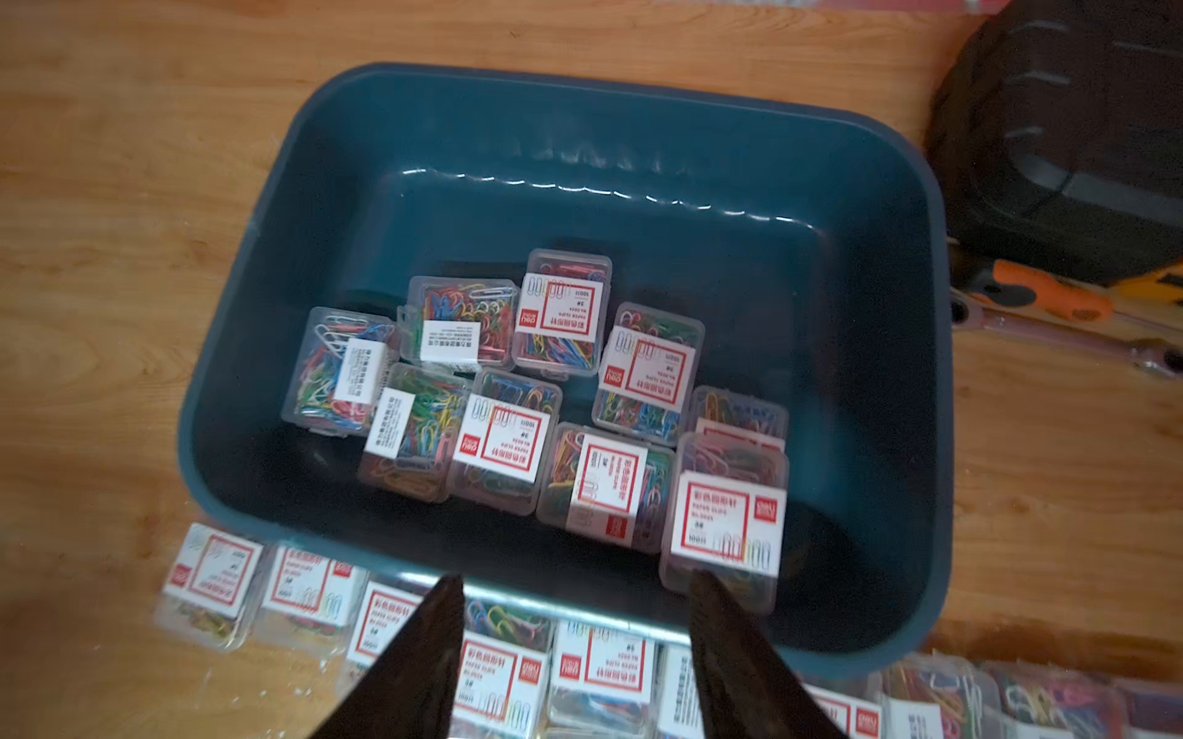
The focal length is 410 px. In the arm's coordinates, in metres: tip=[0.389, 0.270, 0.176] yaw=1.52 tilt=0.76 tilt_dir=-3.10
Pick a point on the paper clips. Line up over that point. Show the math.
Paper clips: pixel (500, 442)
Going straight down, the gripper lands at: (602, 539)
Offset right in the picture ≈ -0.057 m
Offset up in the picture ≈ 0.046 m
Picture right, in the arm's axes = (cos(yaw), sin(yaw)) = (cos(1.52), sin(1.52)) = (0.051, 0.999)
Picture up, in the arm's axes = (-sin(yaw), cos(yaw)) = (-0.999, 0.051)
Move = offset right × picture right + offset up × picture up = -0.057 × (0.051, 0.999) + 0.046 × (-0.999, 0.051) = (-0.049, -0.055) m
Goal = tip + move = (0.389, 0.270) + (-0.049, -0.055) = (0.340, 0.215) m
Length of the move = √((-0.049)² + (-0.055)²) = 0.074 m
Already lined up (within 0.02 m)? 0.074 ≥ 0.02, so no
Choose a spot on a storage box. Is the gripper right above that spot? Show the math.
Storage box: pixel (576, 147)
Going straight down, the gripper lands at: (602, 539)
Offset right in the picture ≈ -0.015 m
Offset up in the picture ≈ 0.219 m
Picture right, in the arm's axes = (cos(yaw), sin(yaw)) = (cos(1.52), sin(1.52)) = (0.051, 0.999)
Picture up, in the arm's axes = (-sin(yaw), cos(yaw)) = (-0.999, 0.051)
Move = offset right × picture right + offset up × picture up = -0.015 × (0.051, 0.999) + 0.219 × (-0.999, 0.051) = (-0.220, -0.004) m
Goal = tip + move = (0.389, 0.270) + (-0.220, -0.004) = (0.169, 0.266) m
Length of the move = √((-0.220)² + (-0.004)²) = 0.220 m
Lined up (within 0.02 m)? 0.220 ≥ 0.02, so no
